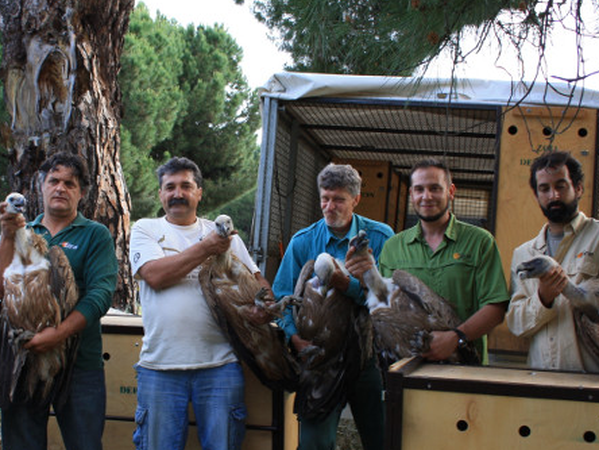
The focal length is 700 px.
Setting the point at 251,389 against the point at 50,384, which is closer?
the point at 50,384

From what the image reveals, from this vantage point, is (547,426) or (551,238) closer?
(547,426)

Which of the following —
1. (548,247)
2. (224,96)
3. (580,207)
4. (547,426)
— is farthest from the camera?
(224,96)

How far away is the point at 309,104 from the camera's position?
5.89 meters

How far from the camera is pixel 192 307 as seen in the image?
3.58 metres

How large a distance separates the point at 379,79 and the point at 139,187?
10.7 meters

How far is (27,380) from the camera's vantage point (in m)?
3.16

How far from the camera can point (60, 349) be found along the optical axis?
3241mm

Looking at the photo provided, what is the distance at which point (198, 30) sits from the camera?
694 inches

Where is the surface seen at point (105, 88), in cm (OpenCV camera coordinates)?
(-178, -125, 637)

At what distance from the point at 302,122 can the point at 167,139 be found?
10548 mm

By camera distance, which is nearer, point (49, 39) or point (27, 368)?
point (27, 368)

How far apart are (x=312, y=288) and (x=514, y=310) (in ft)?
3.10

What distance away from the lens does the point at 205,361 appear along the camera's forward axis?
11.7 feet

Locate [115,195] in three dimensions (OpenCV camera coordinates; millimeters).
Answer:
(-1636, -265, 6132)

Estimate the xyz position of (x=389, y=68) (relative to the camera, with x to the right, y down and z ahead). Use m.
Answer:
(0.39, -0.69, 3.20)

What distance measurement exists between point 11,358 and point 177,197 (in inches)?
45.4

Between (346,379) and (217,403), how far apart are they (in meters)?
0.67

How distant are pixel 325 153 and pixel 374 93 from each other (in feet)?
8.87

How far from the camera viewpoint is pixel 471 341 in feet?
11.7

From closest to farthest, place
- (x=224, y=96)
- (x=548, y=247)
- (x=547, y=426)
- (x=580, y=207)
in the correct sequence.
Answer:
(x=547, y=426) < (x=548, y=247) < (x=580, y=207) < (x=224, y=96)

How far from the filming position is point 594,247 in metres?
3.31

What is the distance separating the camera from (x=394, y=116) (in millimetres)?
6752
